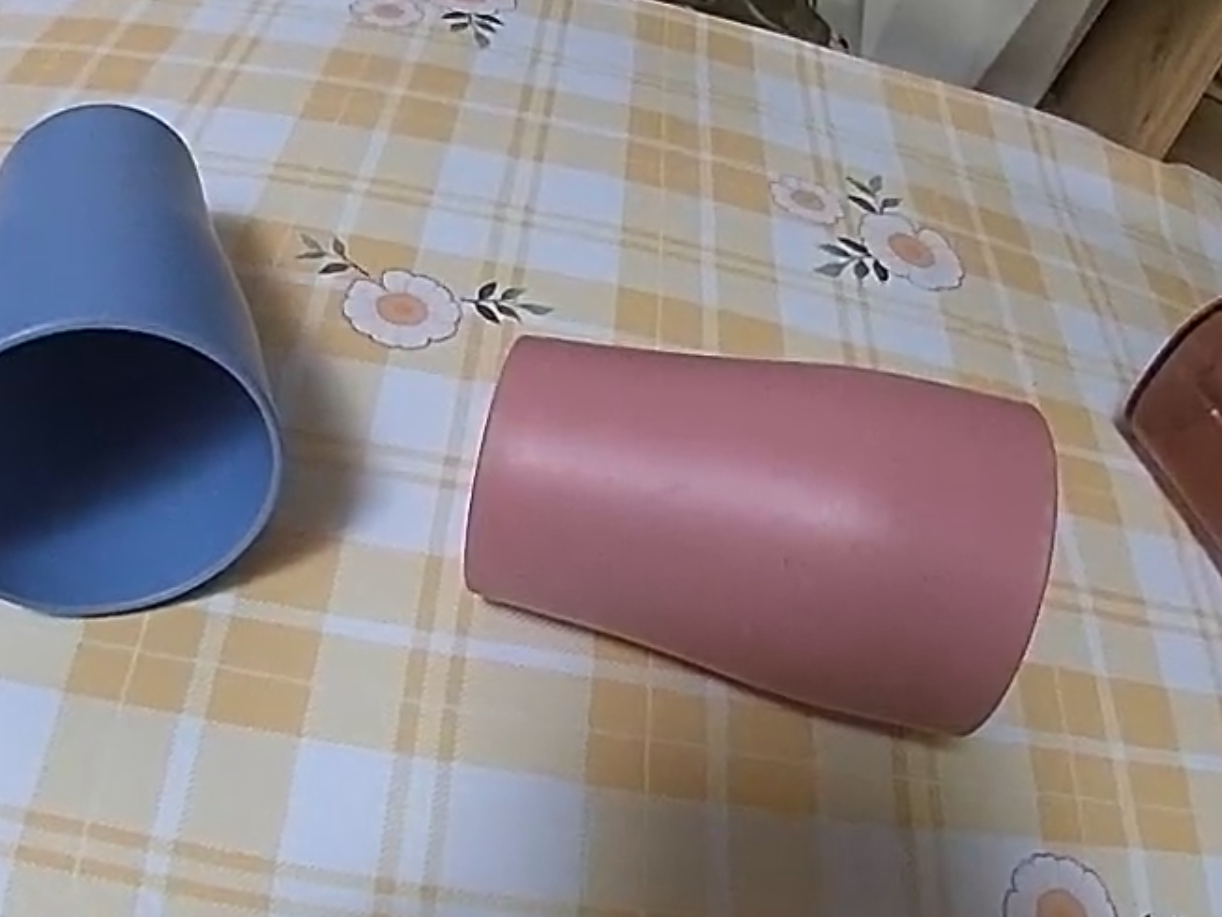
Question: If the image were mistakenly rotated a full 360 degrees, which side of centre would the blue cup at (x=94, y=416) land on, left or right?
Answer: left

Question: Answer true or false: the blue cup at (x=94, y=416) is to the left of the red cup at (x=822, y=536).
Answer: true

